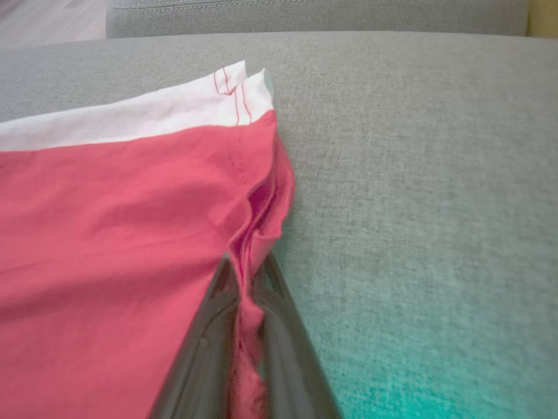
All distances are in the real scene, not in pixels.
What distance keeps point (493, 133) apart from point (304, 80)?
93 mm

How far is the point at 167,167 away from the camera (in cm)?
11.1

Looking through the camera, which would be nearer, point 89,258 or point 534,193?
point 89,258

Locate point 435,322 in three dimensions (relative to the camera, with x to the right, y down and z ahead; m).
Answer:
(0.046, 0.033, 0.087)

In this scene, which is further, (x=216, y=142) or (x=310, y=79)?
(x=310, y=79)

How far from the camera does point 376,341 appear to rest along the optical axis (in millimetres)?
84

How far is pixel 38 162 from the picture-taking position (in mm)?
116

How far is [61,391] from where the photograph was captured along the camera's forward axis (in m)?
0.067

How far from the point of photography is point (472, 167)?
120 millimetres

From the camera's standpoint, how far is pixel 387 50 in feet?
0.608

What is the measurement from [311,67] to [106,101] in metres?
0.127

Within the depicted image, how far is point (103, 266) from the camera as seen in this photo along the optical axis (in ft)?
0.283

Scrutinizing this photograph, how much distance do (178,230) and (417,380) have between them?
0.282 ft

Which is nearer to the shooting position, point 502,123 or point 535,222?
point 535,222

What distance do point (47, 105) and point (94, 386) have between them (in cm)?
19.1

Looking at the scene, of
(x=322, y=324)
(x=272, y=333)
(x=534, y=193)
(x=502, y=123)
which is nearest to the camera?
(x=272, y=333)

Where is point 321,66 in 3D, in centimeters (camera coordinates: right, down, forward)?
(2.4, -8.2, 17.5)

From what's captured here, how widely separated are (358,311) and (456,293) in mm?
30

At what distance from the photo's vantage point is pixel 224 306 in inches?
2.86

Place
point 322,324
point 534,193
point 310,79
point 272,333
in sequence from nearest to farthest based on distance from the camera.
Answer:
point 272,333
point 322,324
point 534,193
point 310,79

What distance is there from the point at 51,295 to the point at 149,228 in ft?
0.122

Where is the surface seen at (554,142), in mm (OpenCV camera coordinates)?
(112, -27, 128)

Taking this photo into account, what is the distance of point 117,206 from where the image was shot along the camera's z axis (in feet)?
0.333
